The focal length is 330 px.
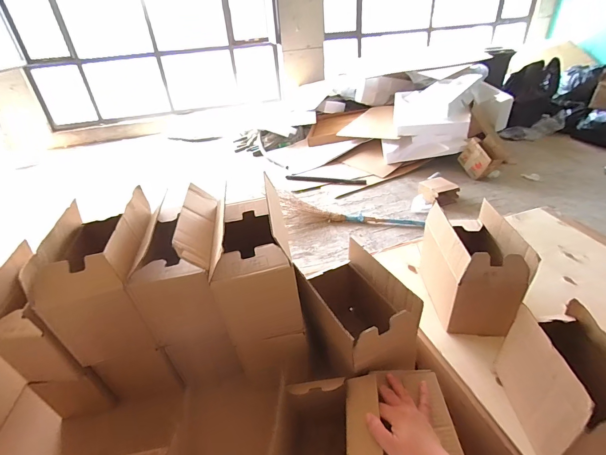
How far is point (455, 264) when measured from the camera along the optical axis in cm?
69.8

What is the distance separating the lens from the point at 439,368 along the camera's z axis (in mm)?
717

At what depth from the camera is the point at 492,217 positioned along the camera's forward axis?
2.599 feet

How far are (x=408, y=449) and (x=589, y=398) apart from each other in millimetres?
259

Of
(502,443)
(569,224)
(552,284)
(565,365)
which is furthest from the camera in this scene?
(569,224)

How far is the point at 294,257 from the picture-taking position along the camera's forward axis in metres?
2.43

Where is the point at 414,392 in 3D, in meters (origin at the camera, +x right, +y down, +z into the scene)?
(0.172, 0.255, 0.514)

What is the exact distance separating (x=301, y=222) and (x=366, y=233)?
21.30 inches

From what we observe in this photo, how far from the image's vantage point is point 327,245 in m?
2.51

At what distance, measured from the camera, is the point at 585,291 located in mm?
884

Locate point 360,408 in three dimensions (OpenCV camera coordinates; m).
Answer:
(0.084, 0.265, 0.487)

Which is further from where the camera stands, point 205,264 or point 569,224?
point 569,224

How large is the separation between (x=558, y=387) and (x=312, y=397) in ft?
1.29

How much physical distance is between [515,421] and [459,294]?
0.781 feet

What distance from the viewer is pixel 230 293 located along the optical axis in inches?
20.82

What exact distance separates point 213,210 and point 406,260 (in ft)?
1.98

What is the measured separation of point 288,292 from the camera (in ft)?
1.83

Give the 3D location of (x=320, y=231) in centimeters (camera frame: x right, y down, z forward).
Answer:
(14.2, 3.1, 268.9)

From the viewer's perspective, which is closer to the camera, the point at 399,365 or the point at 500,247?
the point at 399,365

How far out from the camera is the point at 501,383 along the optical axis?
2.164ft

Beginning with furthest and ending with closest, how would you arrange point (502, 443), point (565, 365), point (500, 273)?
point (500, 273) > point (502, 443) > point (565, 365)

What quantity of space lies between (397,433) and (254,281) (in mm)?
285

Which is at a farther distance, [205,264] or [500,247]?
[500,247]
